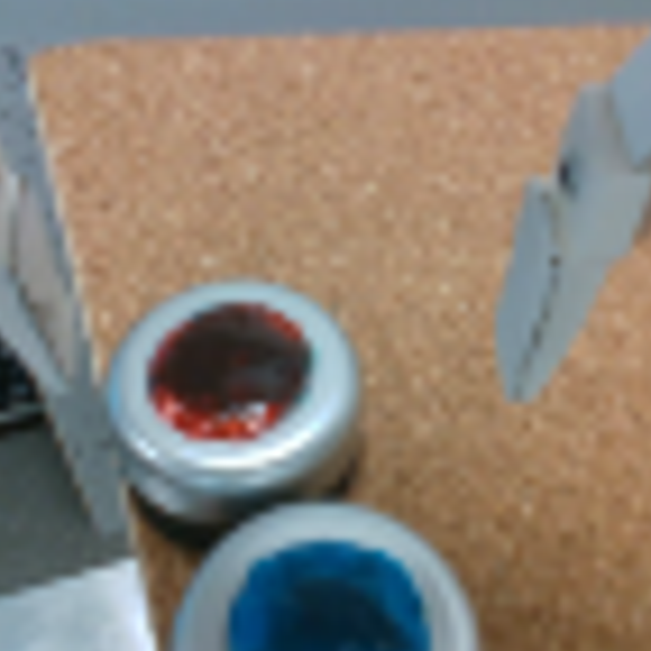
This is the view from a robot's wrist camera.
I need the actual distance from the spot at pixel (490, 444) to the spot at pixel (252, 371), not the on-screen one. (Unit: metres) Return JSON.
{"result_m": 0.079}

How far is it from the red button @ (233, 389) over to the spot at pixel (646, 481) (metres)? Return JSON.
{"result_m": 0.121}

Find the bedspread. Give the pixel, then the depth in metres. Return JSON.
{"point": null, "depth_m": null}

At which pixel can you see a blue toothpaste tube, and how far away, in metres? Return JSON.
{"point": null, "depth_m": null}

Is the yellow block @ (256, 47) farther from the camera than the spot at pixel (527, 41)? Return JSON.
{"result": null}

